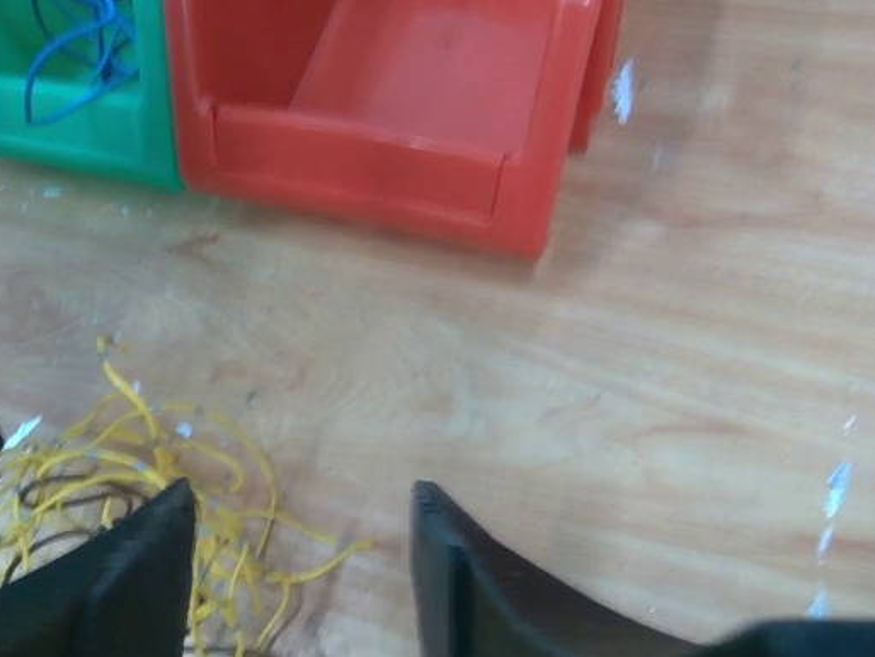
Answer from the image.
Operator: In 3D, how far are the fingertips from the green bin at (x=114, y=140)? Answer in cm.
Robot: 16 cm
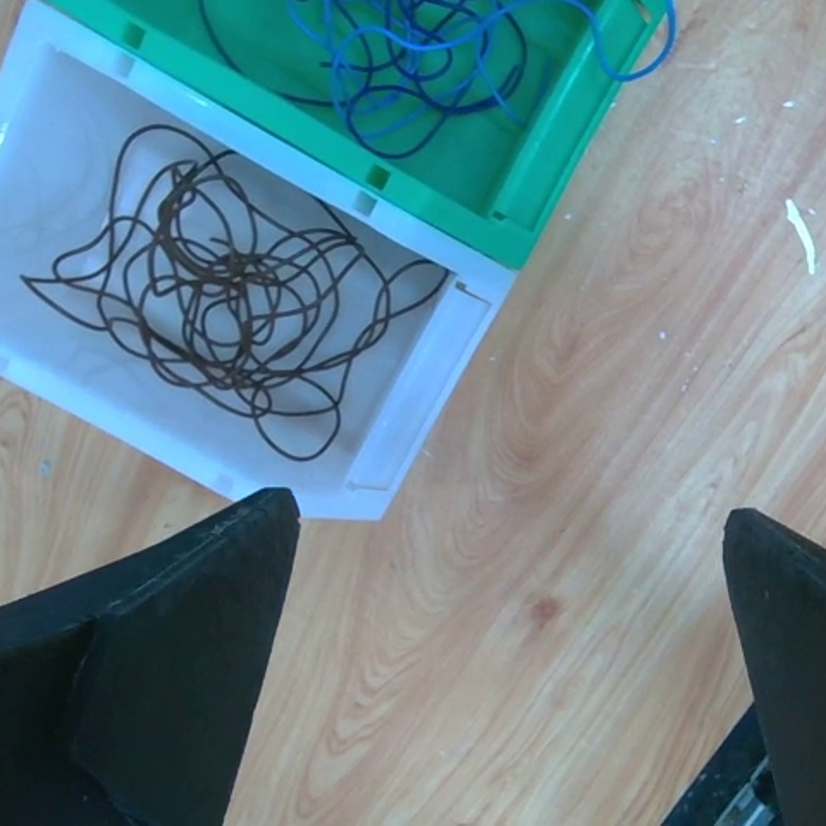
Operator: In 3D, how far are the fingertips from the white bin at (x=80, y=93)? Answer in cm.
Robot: 23 cm
